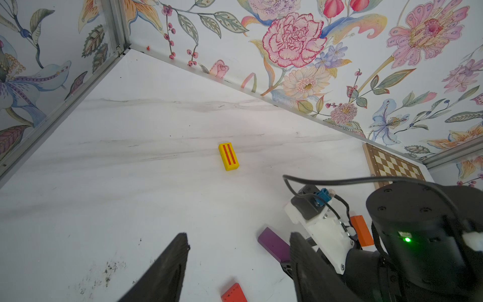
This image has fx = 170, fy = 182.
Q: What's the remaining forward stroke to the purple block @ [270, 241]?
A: Approximately 14.1 centimeters
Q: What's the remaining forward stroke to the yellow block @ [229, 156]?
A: Approximately 25.7 centimeters
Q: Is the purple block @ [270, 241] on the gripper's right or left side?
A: Right
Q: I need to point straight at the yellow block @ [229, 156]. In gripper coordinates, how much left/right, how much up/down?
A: 2.2 centimeters to the left, 9.5 centimeters down
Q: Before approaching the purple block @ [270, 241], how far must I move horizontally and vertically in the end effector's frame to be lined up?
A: 5.8 centimeters to the right, 19.7 centimeters down
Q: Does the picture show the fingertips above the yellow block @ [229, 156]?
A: No
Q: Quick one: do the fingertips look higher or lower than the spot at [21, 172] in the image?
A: Lower
